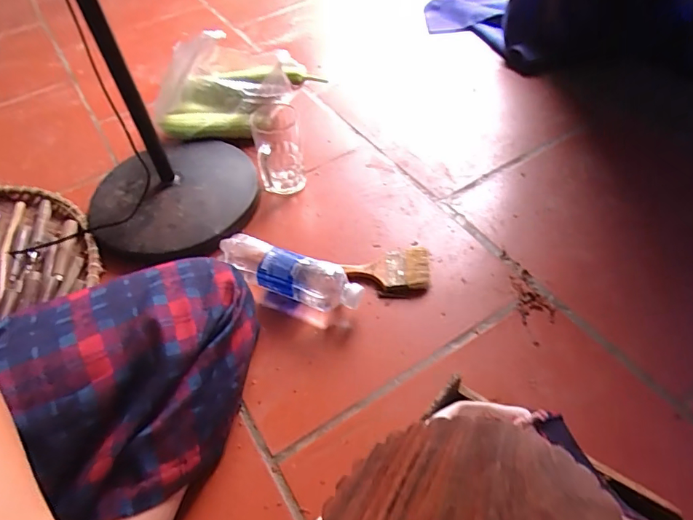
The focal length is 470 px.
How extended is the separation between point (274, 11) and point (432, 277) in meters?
1.036

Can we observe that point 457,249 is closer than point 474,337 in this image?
No

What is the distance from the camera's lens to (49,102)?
1.075 metres

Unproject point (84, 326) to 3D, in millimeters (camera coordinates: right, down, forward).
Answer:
(-256, 65, 463)

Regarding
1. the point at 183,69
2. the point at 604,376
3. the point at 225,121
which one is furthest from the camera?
the point at 225,121

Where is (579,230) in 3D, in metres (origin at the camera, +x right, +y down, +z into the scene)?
(0.343, -0.043, 0.695)

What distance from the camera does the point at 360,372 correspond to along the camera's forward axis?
583mm

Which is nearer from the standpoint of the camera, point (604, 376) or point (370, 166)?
point (604, 376)

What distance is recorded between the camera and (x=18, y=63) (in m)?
1.227

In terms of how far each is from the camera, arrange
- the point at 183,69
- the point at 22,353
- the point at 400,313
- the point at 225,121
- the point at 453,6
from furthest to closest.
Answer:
the point at 453,6 > the point at 225,121 > the point at 183,69 > the point at 400,313 > the point at 22,353

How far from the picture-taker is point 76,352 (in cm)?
45.0

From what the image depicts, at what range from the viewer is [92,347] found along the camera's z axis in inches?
17.94

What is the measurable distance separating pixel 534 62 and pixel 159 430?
3.312 ft

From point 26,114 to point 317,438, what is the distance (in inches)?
40.49

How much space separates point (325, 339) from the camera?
24.20 inches

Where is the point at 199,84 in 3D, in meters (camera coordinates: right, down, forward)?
(-0.247, -0.294, 0.791)

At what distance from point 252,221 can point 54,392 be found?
1.376ft

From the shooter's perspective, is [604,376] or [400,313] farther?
[400,313]

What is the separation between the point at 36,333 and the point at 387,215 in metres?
0.500

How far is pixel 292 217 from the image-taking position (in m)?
0.785

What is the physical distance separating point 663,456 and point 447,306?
280mm

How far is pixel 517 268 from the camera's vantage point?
0.664 m

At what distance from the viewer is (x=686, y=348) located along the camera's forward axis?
57.8cm
